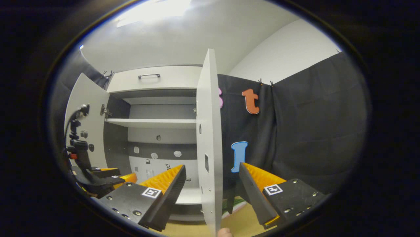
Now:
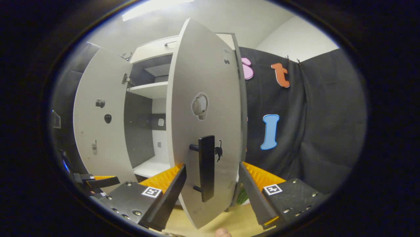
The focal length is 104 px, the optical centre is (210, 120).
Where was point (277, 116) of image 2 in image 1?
[245, 142]
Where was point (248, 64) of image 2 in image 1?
[219, 94]
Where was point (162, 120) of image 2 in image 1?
[137, 148]
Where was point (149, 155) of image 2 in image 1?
hidden
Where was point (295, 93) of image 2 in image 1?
[264, 118]
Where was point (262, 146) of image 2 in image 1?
[233, 170]
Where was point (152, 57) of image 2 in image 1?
[127, 90]
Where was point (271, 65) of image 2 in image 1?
[242, 93]
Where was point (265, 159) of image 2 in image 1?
[238, 181]
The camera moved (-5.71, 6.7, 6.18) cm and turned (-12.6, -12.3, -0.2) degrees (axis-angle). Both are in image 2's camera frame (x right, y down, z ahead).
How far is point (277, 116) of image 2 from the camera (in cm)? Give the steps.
Match in image 1: (245, 142)
Lens distortion: too large to triangulate
Estimated depth ≈ 69.0 cm
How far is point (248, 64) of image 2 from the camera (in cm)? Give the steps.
Match in image 1: (219, 94)
Lens distortion: too large to triangulate
Estimated depth ≈ 65.4 cm
